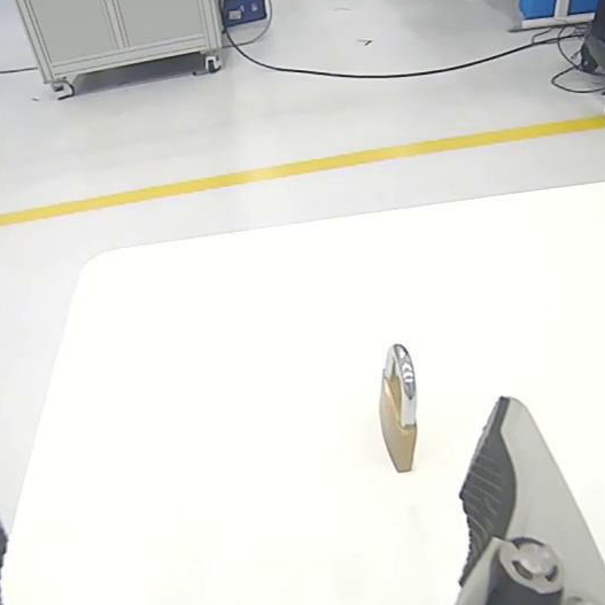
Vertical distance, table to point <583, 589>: 15.8 centimetres.
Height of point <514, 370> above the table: 0.0 centimetres.
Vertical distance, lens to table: 25.2 centimetres.
